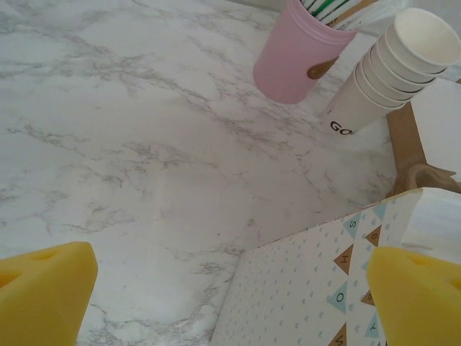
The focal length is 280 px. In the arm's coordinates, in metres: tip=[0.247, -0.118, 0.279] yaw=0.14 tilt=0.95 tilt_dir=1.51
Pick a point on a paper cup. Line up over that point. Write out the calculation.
Paper cup: at (426, 43)
Going straight down, the gripper lands at: (172, 283)
Offset right in the picture: about 0.260 m
Offset up in the picture: about 0.267 m
Picture right, in the arm's axes = (cos(yaw), sin(yaw)) = (cos(0.14), sin(0.14)) = (0.990, 0.140)
Picture up, in the arm's axes = (-sin(yaw), cos(yaw)) = (-0.140, 0.990)
Move = offset right * picture right + offset up * picture up = 0.260 * (0.990, 0.140) + 0.267 * (-0.140, 0.990) = (0.220, 0.301) m
New position = tip + move = (0.247, -0.118) + (0.220, 0.301) = (0.467, 0.183) m
Distance to move = sqrt(0.220^2 + 0.301^2) = 0.373 m
Already lined up (within 0.02 m)? 0.373 >= 0.02, so no
